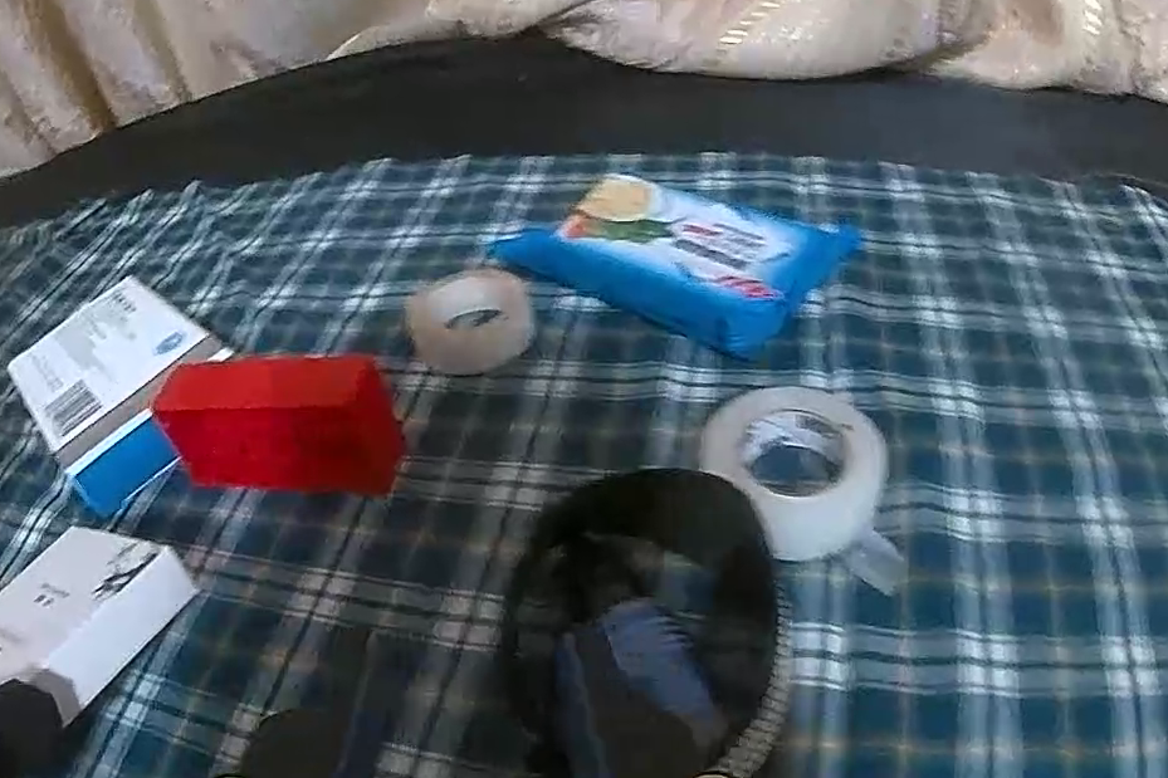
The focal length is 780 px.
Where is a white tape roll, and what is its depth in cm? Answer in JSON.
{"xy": [460, 343], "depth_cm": 22.3}
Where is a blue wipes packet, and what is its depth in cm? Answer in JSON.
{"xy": [705, 269], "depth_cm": 20.4}
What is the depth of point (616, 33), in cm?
35.8
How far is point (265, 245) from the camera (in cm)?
31.7
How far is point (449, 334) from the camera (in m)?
0.23
